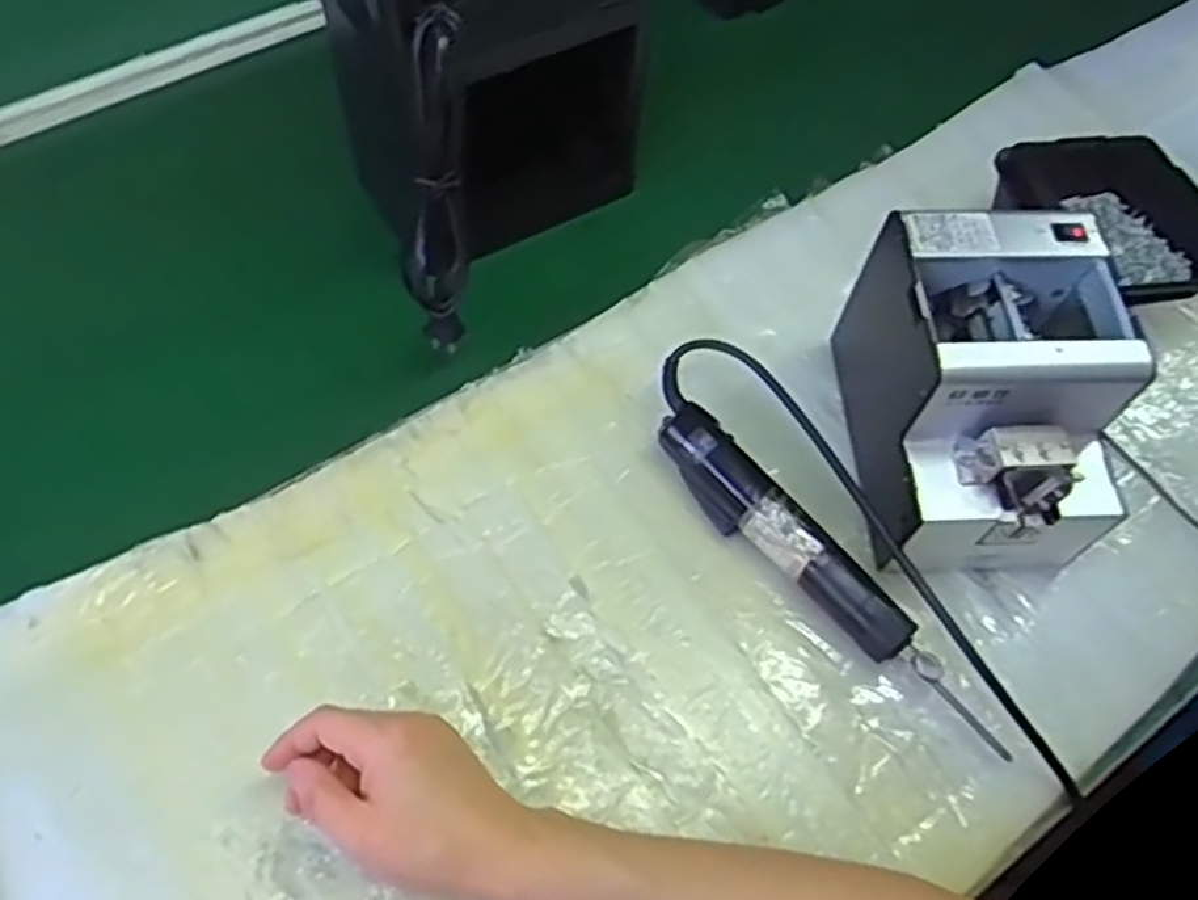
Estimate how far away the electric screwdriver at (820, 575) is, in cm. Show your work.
Opposite edges: (664, 417), (1010, 761)
True size across the line of sight ~ 29.8 cm
Size in pixels = sqrt((1010 - 664)**2 + (761 - 417)**2) = 488 px
Focal length ~ 950 px
Depth = focal length * true size / size in pixels = 950 * 29.8 / 488 = 58.0 cm
